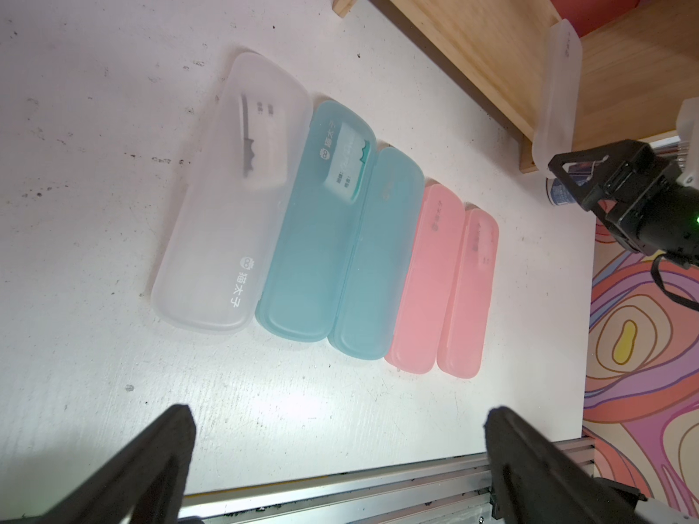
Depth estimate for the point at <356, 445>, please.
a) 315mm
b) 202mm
a)
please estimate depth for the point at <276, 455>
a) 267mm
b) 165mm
a)
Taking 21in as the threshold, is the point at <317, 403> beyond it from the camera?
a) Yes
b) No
b)
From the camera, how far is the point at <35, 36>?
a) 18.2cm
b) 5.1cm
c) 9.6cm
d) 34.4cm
a)
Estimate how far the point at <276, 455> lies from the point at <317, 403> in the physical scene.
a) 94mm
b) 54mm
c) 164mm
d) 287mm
b)
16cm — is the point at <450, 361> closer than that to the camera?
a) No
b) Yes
a)
